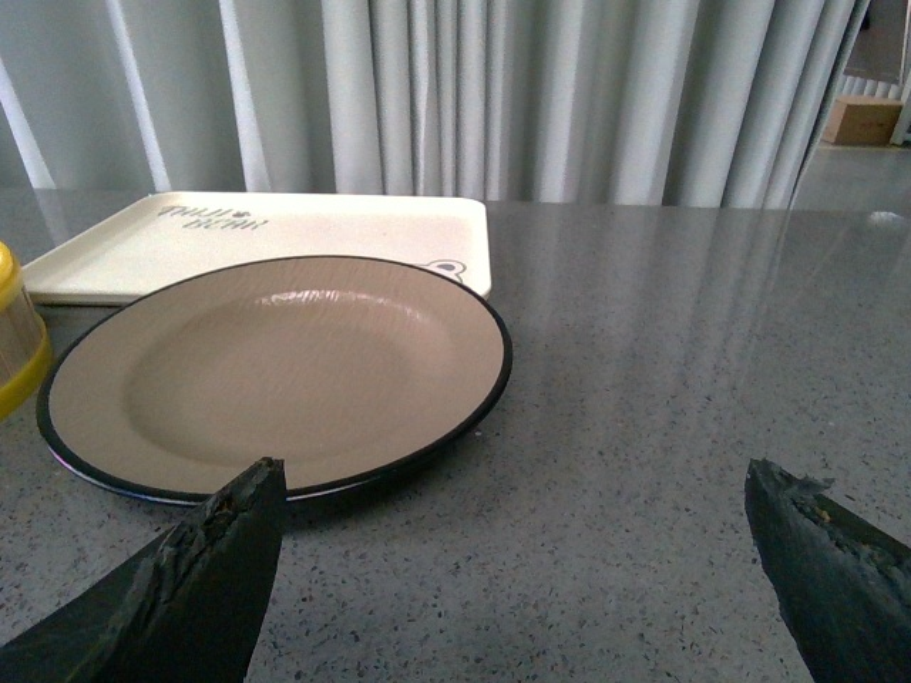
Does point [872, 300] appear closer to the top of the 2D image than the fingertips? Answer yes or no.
Yes.
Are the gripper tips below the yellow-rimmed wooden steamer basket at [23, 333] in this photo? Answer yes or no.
Yes.
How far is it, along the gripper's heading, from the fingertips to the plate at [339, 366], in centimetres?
Approximately 19.5 centimetres.
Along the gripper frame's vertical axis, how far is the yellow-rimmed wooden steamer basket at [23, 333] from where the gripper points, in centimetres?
Move the gripper 8.8 centimetres down.
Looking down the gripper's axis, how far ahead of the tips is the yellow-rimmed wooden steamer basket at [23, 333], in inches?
8.4 inches or so.
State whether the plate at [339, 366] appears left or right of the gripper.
My answer: left.
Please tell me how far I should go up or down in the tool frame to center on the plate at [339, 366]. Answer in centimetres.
The gripper should go 9.9 centimetres down.
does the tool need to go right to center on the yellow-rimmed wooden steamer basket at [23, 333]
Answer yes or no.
no
